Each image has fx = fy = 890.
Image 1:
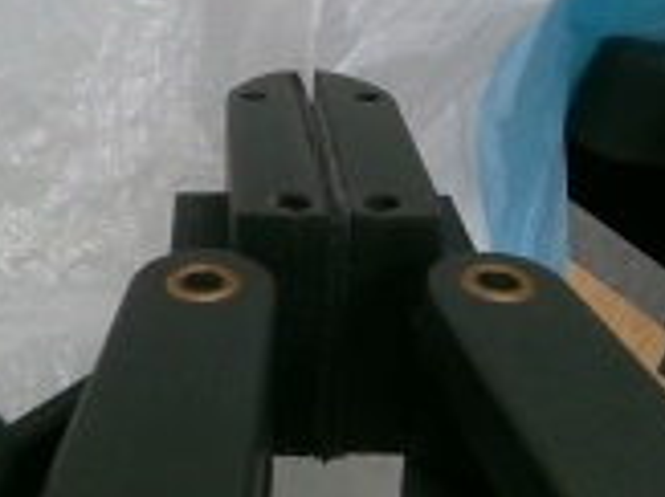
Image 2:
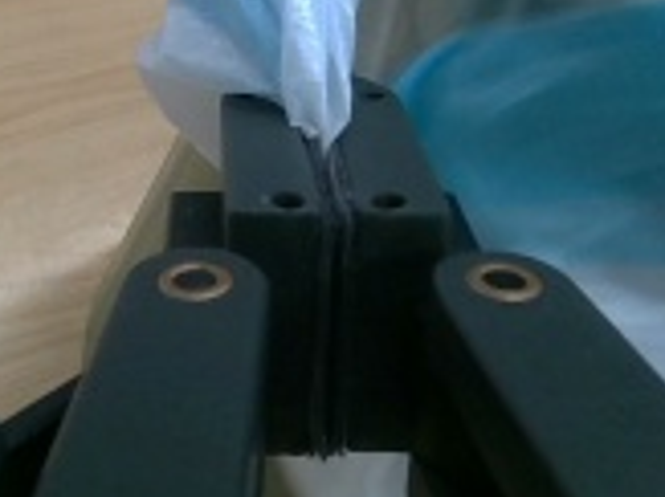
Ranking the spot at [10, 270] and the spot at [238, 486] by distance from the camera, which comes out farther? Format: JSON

{"answer": "spot at [10, 270]"}

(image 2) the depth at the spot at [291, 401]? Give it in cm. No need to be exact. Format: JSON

{"answer_cm": 9}

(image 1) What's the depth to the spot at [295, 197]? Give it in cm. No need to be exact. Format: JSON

{"answer_cm": 9}

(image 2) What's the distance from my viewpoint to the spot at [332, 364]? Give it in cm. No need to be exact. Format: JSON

{"answer_cm": 9}

